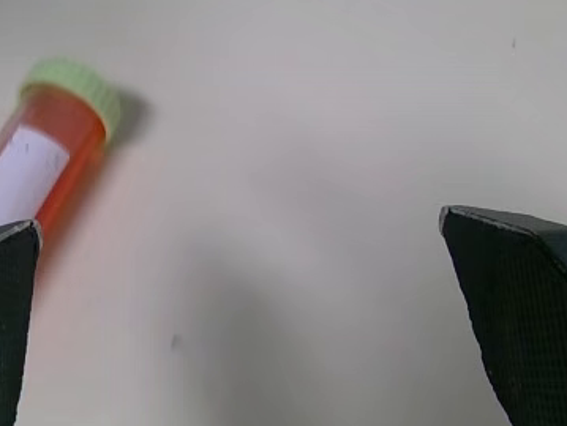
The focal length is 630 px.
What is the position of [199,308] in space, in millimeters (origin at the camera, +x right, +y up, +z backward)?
(-24, -27, -175)

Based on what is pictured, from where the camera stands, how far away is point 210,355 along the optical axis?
0.166m

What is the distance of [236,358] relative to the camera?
16.5 cm

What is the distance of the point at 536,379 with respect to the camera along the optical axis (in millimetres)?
82

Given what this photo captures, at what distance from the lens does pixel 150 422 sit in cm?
15.4

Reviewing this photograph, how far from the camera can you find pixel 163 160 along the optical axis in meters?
0.209

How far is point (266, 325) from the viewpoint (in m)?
0.170

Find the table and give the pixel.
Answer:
[401, 41]

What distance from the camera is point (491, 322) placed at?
94 mm

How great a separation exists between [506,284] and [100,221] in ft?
0.448

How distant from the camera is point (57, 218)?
190 millimetres

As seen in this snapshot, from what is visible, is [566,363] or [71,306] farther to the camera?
[71,306]

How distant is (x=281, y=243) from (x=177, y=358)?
0.153 ft

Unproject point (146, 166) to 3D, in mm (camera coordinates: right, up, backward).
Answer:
(-46, 16, -207)

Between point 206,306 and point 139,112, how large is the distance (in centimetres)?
8.4

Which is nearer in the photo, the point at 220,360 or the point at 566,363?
the point at 566,363

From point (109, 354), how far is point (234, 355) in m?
0.035
